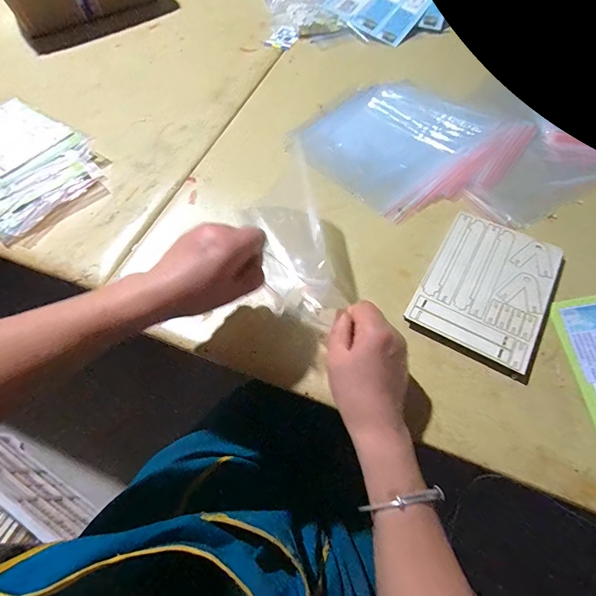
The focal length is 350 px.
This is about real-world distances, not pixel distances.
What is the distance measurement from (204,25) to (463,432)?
93.2 centimetres

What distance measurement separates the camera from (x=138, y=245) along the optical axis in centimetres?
47.8

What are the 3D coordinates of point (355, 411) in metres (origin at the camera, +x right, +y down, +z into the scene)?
(0.050, 0.098, 0.303)

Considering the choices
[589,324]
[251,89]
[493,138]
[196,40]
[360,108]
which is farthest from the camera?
[196,40]

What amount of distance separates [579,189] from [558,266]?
15.7 cm

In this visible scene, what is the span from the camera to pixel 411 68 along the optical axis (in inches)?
26.72

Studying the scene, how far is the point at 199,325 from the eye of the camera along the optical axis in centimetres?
41.9

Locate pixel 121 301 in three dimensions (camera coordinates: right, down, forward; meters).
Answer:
(-0.157, 0.003, 0.312)

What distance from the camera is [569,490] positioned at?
0.315 metres

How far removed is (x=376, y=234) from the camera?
1.541ft

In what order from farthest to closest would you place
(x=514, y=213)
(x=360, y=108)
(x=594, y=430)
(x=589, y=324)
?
1. (x=360, y=108)
2. (x=514, y=213)
3. (x=589, y=324)
4. (x=594, y=430)

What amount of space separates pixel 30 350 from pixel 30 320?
2.7cm

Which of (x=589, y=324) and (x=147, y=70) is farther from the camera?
(x=147, y=70)

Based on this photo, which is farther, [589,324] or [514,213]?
[514,213]

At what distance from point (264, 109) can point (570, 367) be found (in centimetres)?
58.2

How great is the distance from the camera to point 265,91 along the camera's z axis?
645 mm

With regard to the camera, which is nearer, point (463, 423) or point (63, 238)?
point (463, 423)

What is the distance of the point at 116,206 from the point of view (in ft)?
1.717

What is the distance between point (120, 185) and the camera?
54.3 cm

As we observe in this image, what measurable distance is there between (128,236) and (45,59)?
0.580 metres

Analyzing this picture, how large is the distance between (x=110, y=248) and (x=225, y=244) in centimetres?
26.2

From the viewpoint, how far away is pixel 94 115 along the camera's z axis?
2.088ft

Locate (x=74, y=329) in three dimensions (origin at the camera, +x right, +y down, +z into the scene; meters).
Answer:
(-0.195, 0.027, 0.307)
